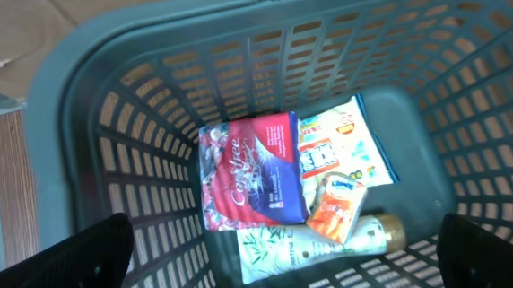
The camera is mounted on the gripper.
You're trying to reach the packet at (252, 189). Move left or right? Left
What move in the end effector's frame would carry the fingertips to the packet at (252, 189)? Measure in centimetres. Left 3.2 centimetres; down 14.4 centimetres; forward 20.5 centimetres
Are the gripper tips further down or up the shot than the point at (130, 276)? Up
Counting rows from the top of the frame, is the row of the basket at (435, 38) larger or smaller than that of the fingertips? Smaller
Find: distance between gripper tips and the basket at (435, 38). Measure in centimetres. Around 33.7 centimetres
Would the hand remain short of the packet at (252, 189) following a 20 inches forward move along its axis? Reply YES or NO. NO
